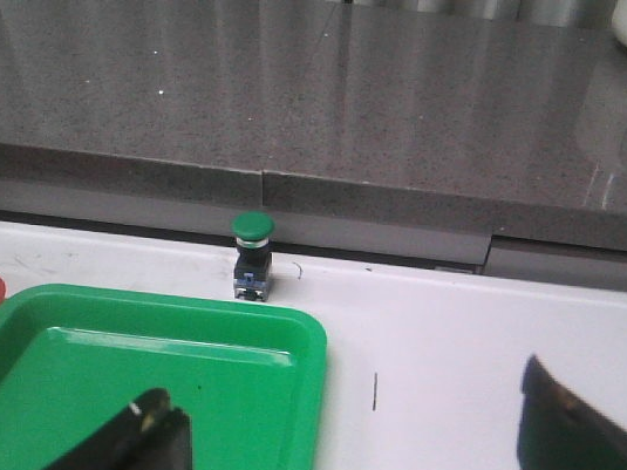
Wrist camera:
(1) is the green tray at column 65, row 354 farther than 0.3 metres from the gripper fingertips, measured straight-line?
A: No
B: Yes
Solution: B: Yes
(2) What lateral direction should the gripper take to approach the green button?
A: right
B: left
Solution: B: left
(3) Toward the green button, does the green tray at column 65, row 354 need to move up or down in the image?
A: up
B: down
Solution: A: up
